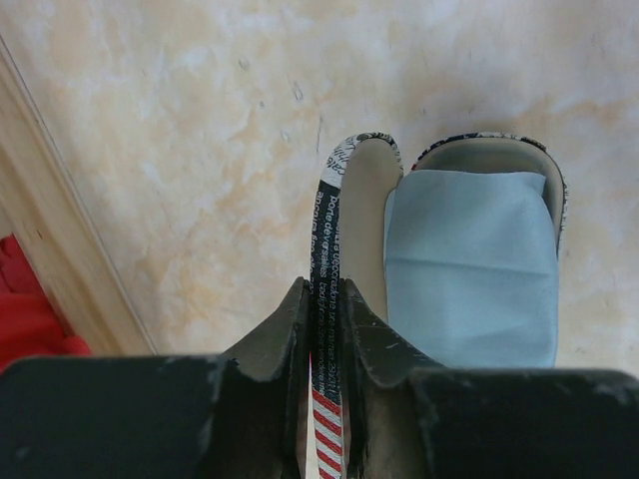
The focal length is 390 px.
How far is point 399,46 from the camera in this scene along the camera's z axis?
178 mm

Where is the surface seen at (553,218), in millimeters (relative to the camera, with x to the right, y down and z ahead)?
(80, -8, 136)

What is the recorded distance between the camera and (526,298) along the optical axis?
0.14m

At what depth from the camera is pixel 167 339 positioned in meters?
0.33

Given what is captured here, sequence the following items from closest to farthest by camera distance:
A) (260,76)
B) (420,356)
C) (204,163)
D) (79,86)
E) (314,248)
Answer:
(420,356), (314,248), (260,76), (204,163), (79,86)

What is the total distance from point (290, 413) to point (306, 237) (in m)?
0.17

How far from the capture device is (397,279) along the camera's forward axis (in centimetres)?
16.7

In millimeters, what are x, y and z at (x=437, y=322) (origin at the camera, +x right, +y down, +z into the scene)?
(47, 34, 161)

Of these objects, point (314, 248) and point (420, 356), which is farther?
point (314, 248)

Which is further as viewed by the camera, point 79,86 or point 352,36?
point 79,86

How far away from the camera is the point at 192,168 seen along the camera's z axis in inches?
10.23

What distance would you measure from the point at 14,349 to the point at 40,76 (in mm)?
211

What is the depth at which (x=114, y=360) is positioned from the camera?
3.4cm

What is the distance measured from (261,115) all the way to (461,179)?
0.13m

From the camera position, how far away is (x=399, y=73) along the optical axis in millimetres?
181

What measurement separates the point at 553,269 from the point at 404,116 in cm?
9.6

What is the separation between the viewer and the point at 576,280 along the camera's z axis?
0.17 m

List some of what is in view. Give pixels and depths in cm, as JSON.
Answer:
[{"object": "light-blue cloth", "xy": [469, 264], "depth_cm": 14.8}]
